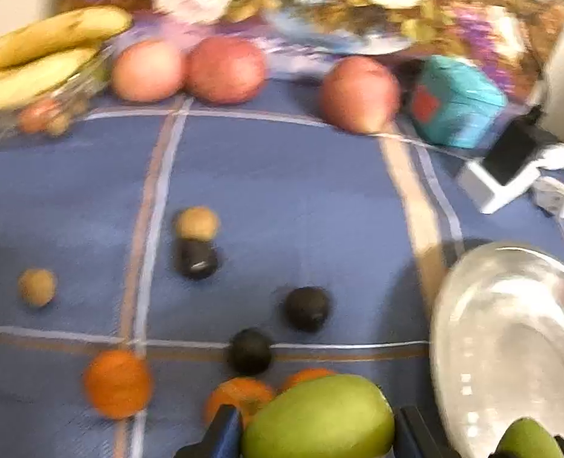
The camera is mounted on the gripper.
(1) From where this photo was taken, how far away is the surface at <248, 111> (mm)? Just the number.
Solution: 351
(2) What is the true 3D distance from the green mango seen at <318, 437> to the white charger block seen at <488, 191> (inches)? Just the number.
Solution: 12.3
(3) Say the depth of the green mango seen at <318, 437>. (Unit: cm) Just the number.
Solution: 9.3
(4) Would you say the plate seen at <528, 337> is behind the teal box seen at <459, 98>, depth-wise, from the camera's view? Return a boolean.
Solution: false
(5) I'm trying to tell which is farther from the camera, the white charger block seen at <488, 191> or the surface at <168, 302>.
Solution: white charger block seen at <488, 191>
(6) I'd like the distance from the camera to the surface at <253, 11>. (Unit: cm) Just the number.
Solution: 34.9
